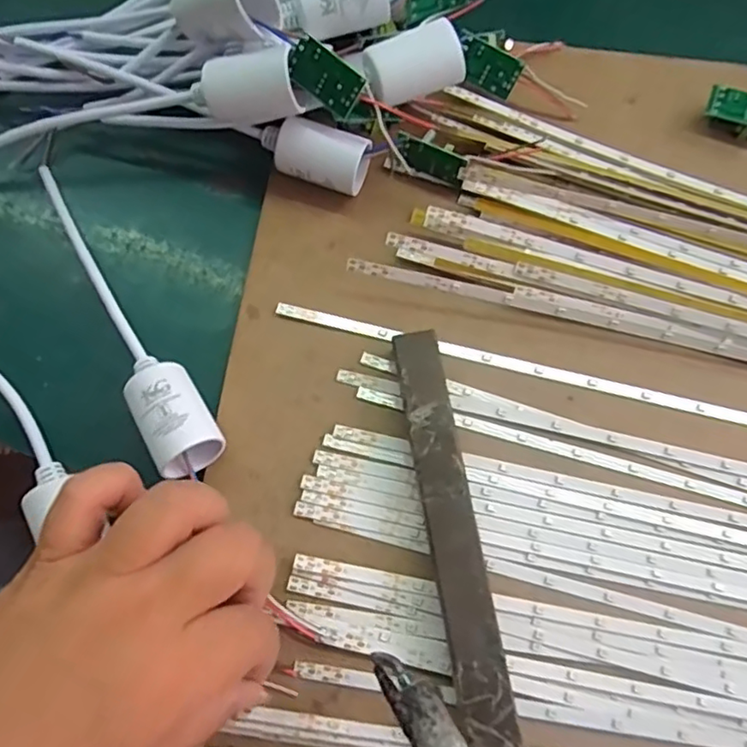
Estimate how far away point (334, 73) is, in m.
0.273
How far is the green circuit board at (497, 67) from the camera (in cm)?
31.7
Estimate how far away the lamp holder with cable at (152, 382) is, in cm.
27.9
